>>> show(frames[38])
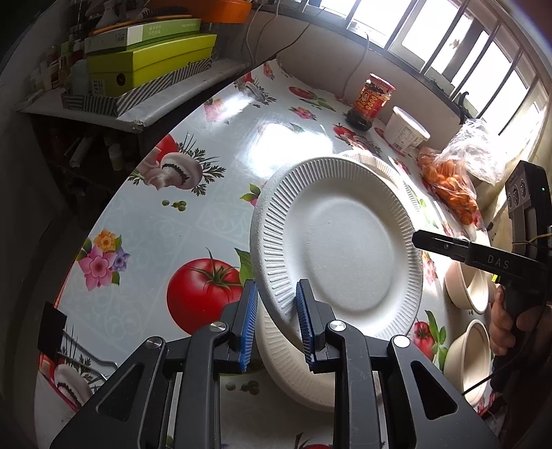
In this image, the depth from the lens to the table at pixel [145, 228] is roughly 16.8 cm.
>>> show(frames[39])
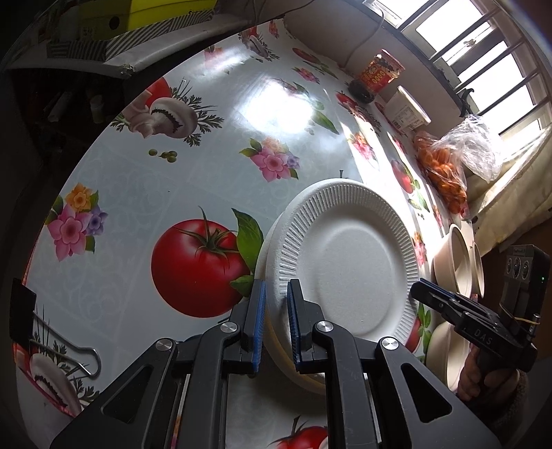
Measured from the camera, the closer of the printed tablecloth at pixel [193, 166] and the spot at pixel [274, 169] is the printed tablecloth at pixel [193, 166].
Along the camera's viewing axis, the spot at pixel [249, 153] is 18.5 cm out.
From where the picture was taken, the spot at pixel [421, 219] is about 30.1 cm away.
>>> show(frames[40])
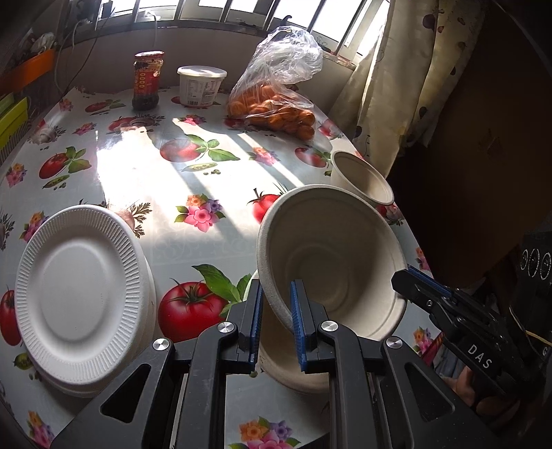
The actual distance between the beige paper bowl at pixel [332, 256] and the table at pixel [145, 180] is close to 24.9 cm.
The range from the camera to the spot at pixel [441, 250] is 77.1 cm.
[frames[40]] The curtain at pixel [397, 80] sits 41.5 cm from the camera.
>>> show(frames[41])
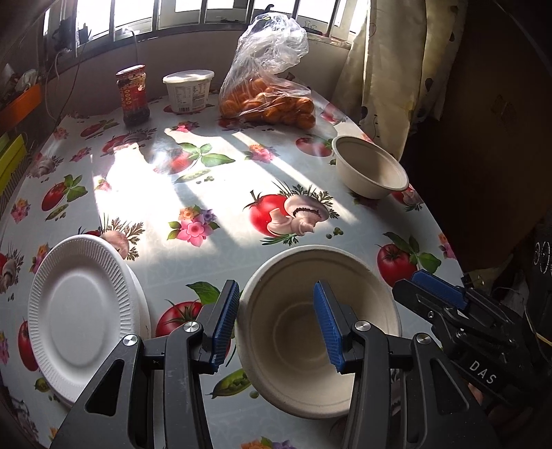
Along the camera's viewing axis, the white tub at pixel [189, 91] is 35.1 cm out.
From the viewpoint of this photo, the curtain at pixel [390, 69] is 37.4 cm away.
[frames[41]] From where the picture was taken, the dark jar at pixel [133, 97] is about 29.9 cm away.
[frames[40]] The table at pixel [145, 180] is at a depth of 24.1 cm.
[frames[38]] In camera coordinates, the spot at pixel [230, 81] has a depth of 47.6 cm.
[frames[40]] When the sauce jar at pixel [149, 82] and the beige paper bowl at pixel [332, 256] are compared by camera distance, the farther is the sauce jar.
